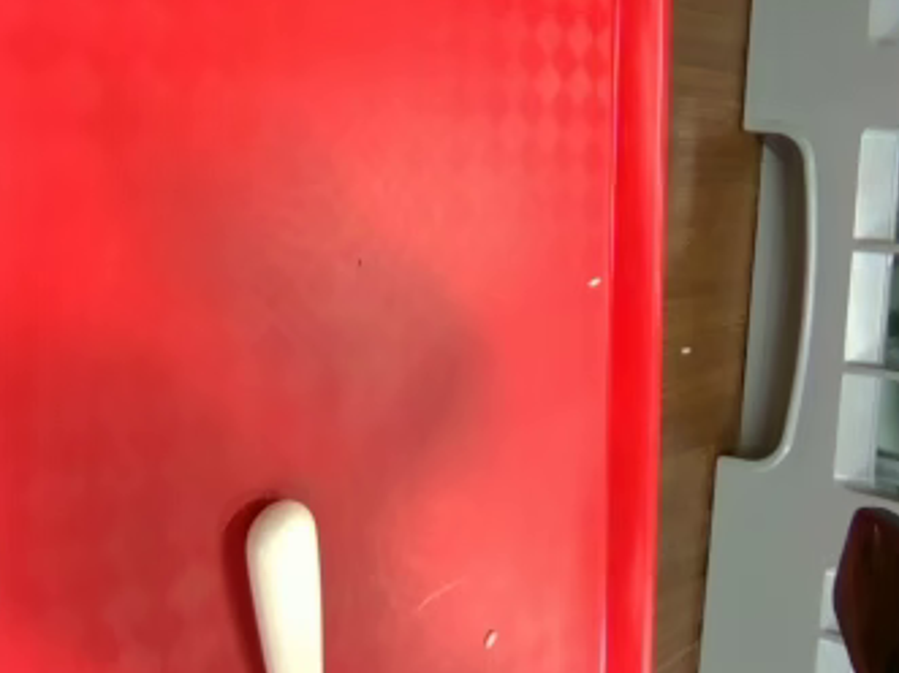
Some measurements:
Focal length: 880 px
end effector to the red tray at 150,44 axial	148 millimeters
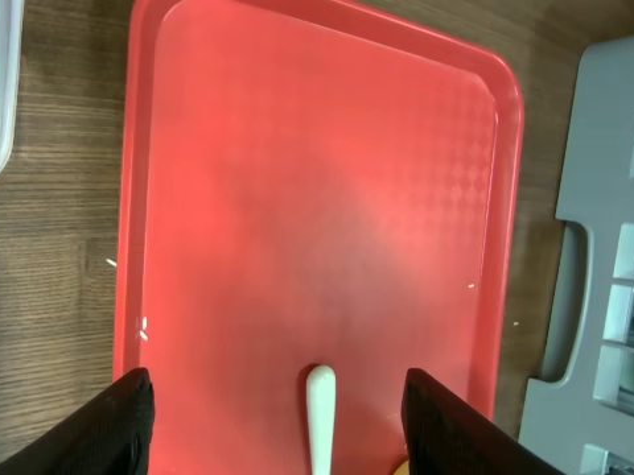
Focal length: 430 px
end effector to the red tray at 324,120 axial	208 millimeters
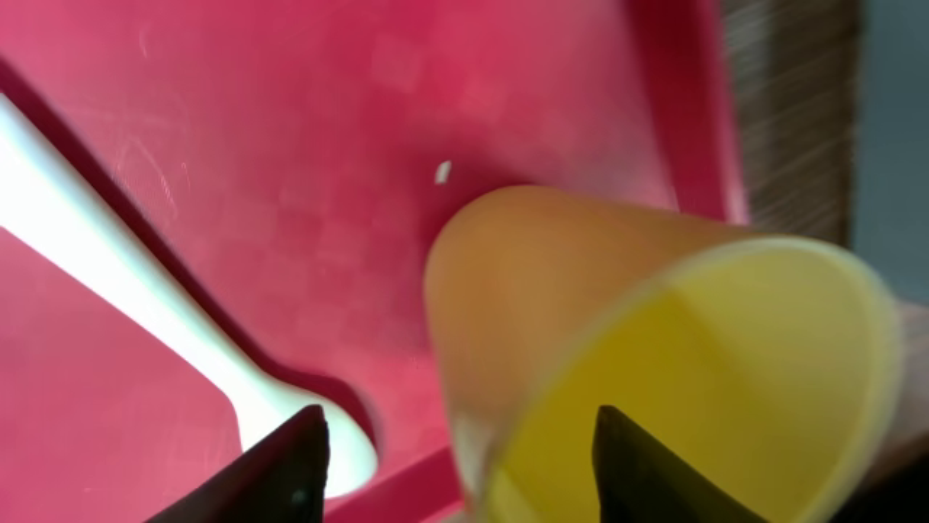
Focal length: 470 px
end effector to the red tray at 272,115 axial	48 millimeters
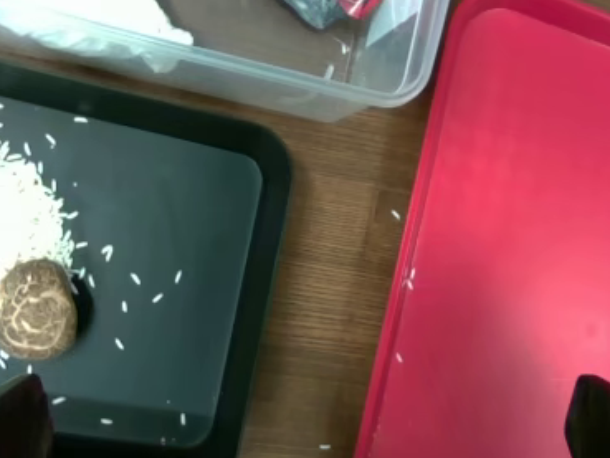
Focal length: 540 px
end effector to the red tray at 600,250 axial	241 millimeters
